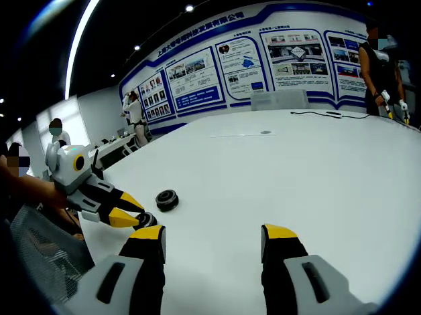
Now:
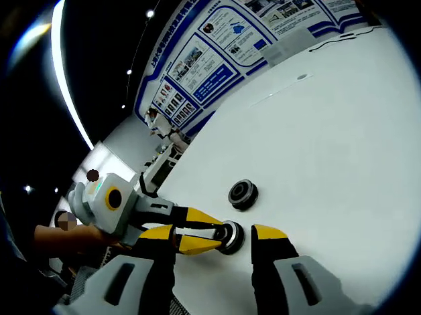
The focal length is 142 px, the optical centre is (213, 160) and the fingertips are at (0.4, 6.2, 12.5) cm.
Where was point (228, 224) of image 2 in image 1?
[148, 214]
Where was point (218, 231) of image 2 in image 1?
[139, 216]
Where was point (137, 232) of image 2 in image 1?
[83, 196]
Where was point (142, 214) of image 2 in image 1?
[90, 186]
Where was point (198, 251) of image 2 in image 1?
[121, 224]
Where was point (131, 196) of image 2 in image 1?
[89, 169]
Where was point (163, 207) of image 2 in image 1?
[107, 187]
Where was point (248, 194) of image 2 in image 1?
[170, 200]
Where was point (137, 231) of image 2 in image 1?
[83, 196]
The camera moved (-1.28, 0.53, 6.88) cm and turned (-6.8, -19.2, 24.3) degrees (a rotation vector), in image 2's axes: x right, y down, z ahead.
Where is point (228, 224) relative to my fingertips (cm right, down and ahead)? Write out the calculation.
In image 1: (148, 214)
Lens distortion: too large to triangulate
Depth ≈ 16.2 cm
Right of the camera ≈ 1.8 cm
Down from the camera ≈ 7.9 cm
From the fingertips = (right, down, depth) - fingertips = (1.8, 7.9, 16.2) - (0.4, 6.2, 12.5) = (1.4, 1.7, 3.7) cm
Is that point where the fingertips would close? no
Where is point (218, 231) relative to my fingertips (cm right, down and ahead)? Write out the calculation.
In image 1: (139, 216)
Lens distortion: too large to triangulate
Depth ≈ 16.5 cm
Right of the camera ≈ 0.6 cm
Down from the camera ≈ 9.1 cm
From the fingertips = (right, down, depth) - fingertips = (0.6, 9.1, 16.5) - (0.4, 6.2, 12.5) = (0.2, 2.9, 4.0) cm
Is that point where the fingertips would close? no
